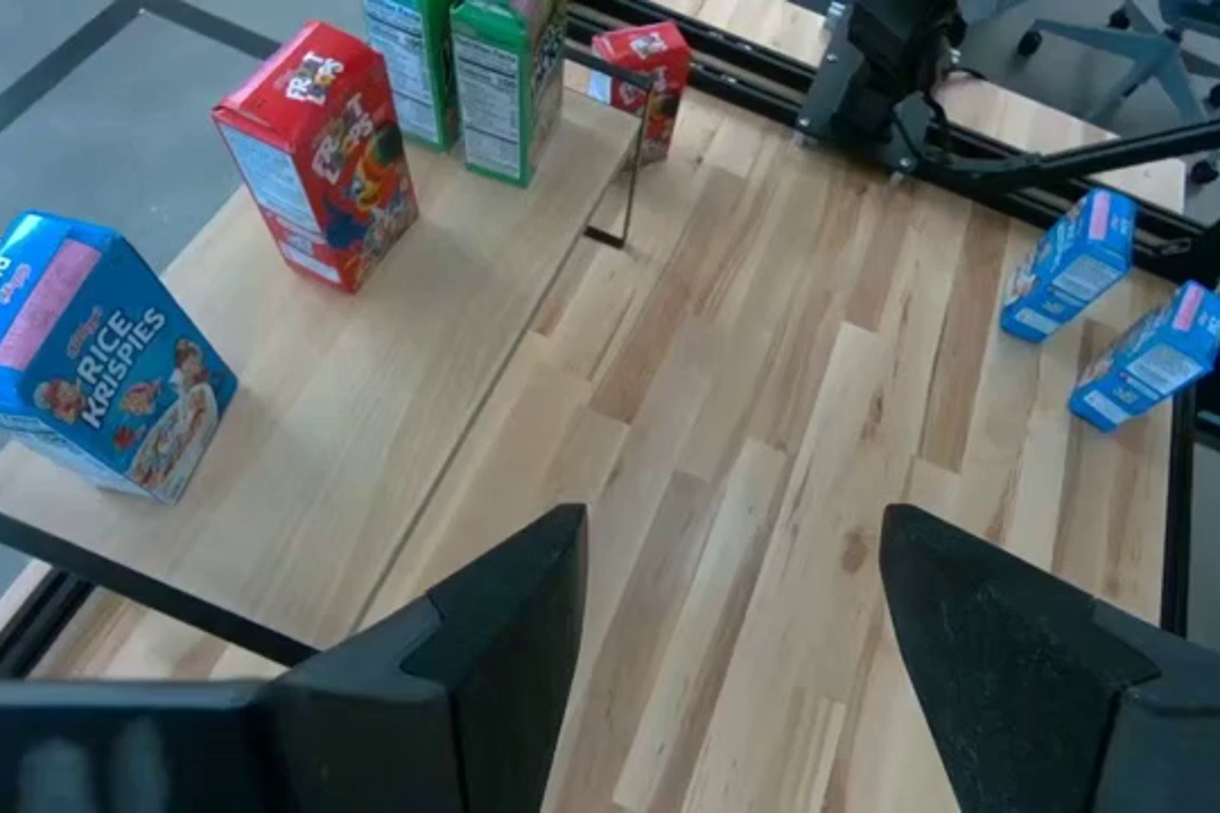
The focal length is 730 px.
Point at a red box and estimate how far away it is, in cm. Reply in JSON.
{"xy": [308, 116], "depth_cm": 32.4}
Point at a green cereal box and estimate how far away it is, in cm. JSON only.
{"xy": [529, 44], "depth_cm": 38.9}
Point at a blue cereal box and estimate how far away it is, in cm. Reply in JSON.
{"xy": [89, 369], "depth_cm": 28.5}
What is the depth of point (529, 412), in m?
0.570
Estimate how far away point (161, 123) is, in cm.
160.9
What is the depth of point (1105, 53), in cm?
233.0
